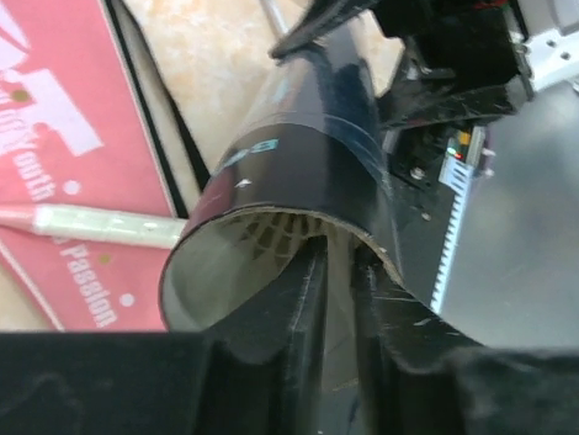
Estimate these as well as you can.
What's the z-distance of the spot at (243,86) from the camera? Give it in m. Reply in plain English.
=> From where the picture was taken, the spot at (243,86) is about 0.508 m away.
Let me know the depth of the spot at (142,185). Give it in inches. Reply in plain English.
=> The distance between the lens and the spot at (142,185) is 16.8 in.
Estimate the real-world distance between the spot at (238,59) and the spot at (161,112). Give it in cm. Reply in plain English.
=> The spot at (238,59) and the spot at (161,112) sit about 10.8 cm from each other.
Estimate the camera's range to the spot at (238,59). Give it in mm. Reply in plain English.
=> In camera coordinates, the spot at (238,59) has a depth of 514 mm.
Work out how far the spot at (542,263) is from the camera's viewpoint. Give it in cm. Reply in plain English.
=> Looking through the camera, the spot at (542,263) is about 61.1 cm away.
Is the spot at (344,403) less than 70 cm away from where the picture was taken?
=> yes
